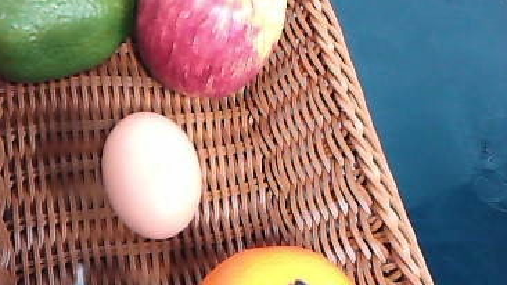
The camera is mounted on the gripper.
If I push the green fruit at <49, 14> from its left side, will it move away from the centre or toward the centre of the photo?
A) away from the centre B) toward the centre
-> B
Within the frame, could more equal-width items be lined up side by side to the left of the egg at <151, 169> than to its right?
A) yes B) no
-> B
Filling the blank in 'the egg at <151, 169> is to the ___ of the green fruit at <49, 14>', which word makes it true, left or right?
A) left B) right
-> B
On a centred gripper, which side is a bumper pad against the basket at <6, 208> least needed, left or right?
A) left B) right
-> B
